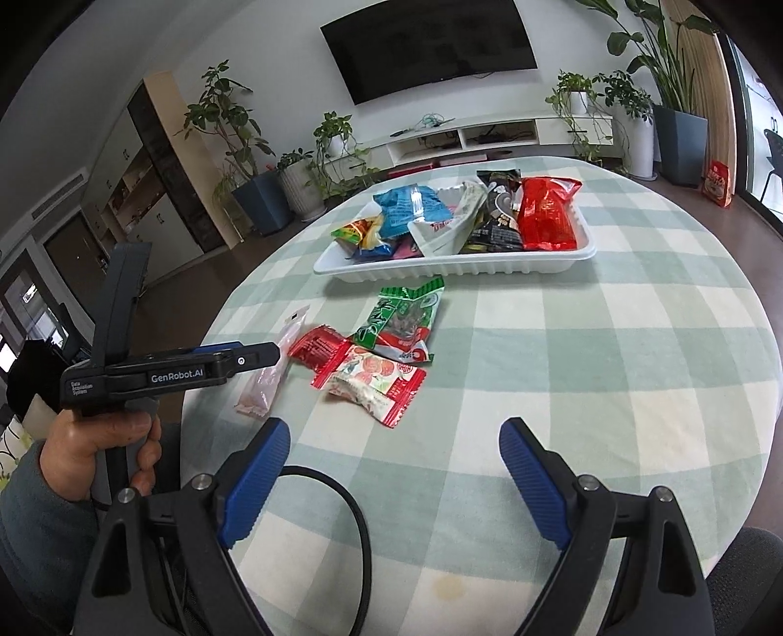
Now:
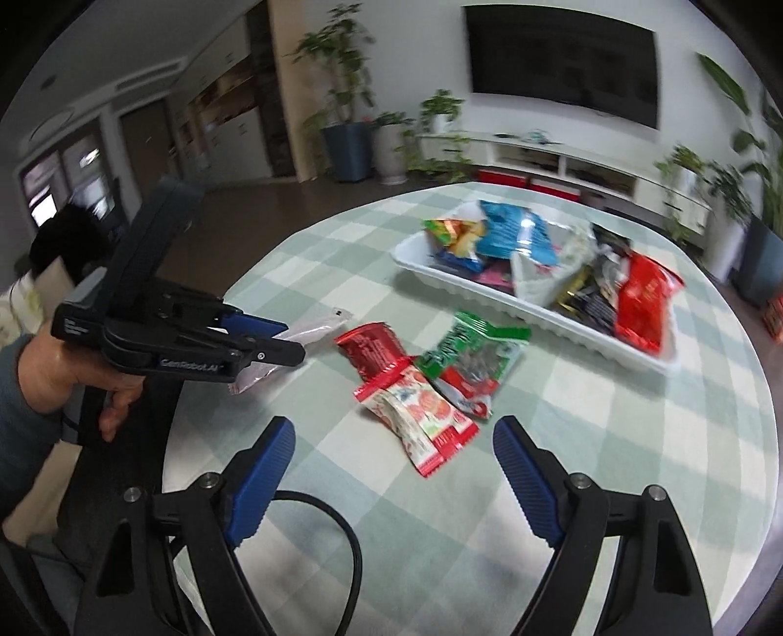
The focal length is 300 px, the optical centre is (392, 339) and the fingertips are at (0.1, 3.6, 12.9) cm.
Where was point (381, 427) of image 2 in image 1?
[344, 404]
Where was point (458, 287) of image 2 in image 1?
[373, 271]
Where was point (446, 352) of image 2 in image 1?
[375, 322]
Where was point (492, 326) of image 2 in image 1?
[413, 290]
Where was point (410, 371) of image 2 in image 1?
[352, 349]
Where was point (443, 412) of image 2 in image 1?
[388, 369]
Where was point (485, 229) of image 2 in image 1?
[383, 216]
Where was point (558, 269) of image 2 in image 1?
[453, 220]
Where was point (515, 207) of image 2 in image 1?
[403, 187]
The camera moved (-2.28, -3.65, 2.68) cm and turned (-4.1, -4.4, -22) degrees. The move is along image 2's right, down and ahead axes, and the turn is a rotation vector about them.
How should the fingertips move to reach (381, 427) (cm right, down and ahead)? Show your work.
Match in image 1: (344, 404)
Lens distortion: small
Corrected for the turn = (344, 404) rotated by (4.1, 4.4, 22) degrees = (351, 364)
Disparity in y = 364 - 427 = -63 px
Pixels from centre = 364 - 339 = 25 px
Depth = (focal length × move down - pixels from centre × move ahead) / disparity = (300 × (-3.65) - 25 × 2.68) / (-63) = (-1095 - 67) / (-63) = -1162 / (-63) = 18.4 cm
Right of the camera ≈ -0.7 cm
Down from the camera ≈ 5.6 cm
From the fingertips = (right, down, depth) - fingertips = (-0.7, 5.6, 18.4) - (0.1, 3.6, 12.9) = (-0.8, 2.0, 5.5) cm
Would the fingertips close on that exact spot? no
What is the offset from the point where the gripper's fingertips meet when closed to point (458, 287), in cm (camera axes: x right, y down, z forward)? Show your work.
Match in image 1: (373, 271)
Lens distortion: small
Corrected for the turn = (373, 271) rotated by (4.1, 4.4, 22) degrees = (427, 251)
Disparity in y = 251 - 287 = -36 px
Pixels from centre = 251 - 339 = -88 px
Depth = (focal length × move down - pixels from centre × move ahead) / disparity = (300 × (-3.65) - (-88) × 2.68) / (-36) = (-1095 - (-235.84)) / (-36) = -859.16 / (-36) = 23.9 cm
Right of the camera = (x - centre x) × depth / focal length = (458 - 392) × 23.9 / 300 = 5.3 cm
Down from the camera = (y - centre y) × depth / focal length = (287 - 339) × 23.9 / 300 = -4.1 cm
From the fingertips = (right, down, depth) - fingertips = (5.3, -4.1, 23.9) - (0.1, 3.6, 12.9) = (5.2, -7.7, 11.0) cm
Would the fingertips close on that exact spot? no
